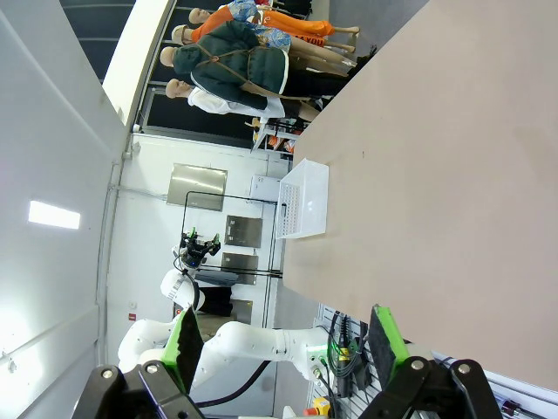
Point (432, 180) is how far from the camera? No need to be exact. Roughly 0.4 meters
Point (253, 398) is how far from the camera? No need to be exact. Roughly 4.0 meters
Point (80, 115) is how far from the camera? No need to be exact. Roughly 2.4 meters
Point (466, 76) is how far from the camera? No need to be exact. Roughly 0.4 meters
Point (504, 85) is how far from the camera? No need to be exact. Roughly 0.3 meters
